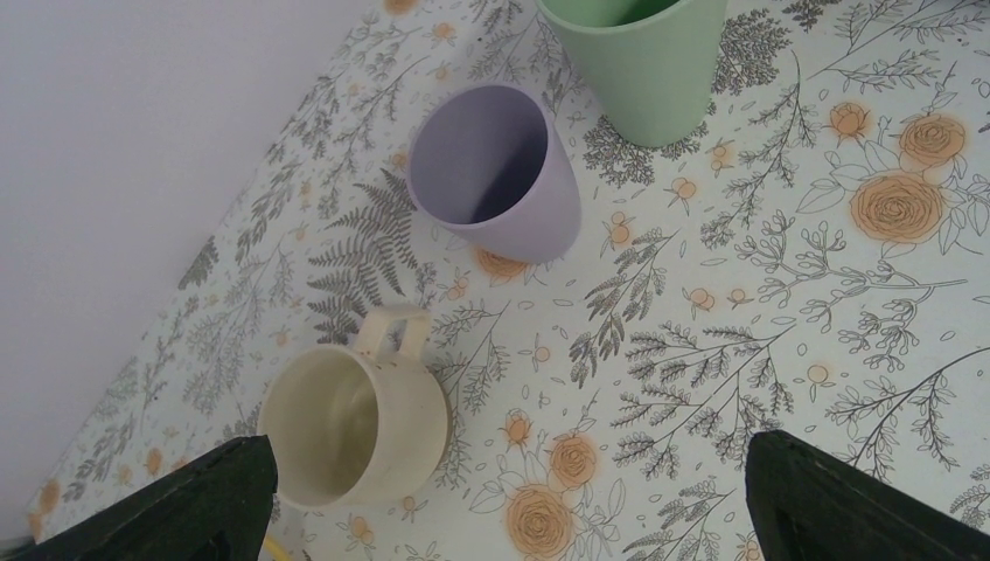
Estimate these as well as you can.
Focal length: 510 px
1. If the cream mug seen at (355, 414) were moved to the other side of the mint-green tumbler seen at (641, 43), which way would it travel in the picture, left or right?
Right
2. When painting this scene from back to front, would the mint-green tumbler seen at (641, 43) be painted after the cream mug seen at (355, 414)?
Yes
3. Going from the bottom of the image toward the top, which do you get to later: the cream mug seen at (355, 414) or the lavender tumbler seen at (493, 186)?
The lavender tumbler
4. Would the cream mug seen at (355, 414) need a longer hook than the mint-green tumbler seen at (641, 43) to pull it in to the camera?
Yes
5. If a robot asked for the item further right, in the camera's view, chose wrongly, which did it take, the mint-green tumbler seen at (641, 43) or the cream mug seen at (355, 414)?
The cream mug
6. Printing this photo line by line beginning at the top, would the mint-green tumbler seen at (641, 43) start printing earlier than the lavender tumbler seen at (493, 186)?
Yes
